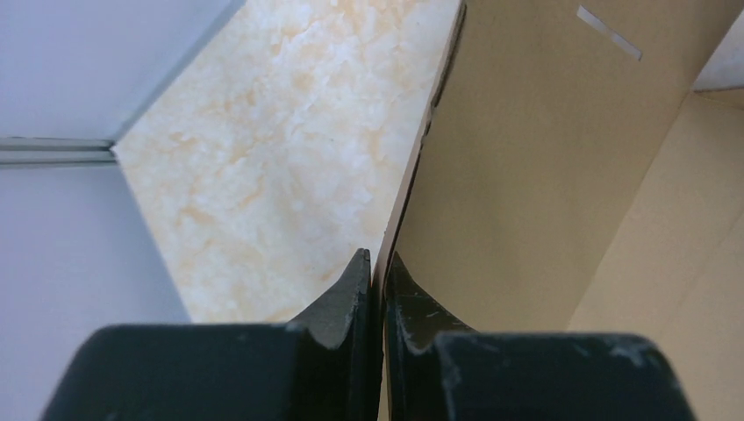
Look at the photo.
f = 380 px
1. Is the box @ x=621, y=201 less than 42 centimeters from where the fingers end? Write 1 for yes and 0 for no.
1
